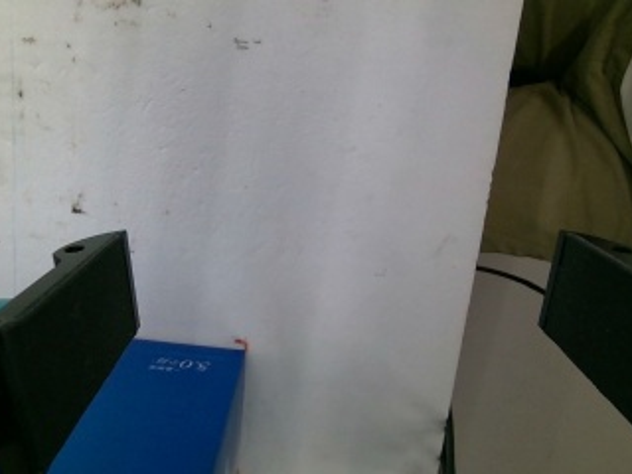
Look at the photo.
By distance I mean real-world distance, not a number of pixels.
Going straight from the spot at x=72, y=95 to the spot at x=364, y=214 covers 19cm.
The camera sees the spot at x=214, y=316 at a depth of 28cm.
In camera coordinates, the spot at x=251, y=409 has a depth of 29cm.
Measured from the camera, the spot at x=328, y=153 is 26cm away.
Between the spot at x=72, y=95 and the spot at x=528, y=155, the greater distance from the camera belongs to the spot at x=528, y=155.
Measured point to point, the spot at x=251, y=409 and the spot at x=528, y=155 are 32cm apart.
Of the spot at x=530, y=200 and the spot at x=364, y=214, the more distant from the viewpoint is the spot at x=530, y=200.
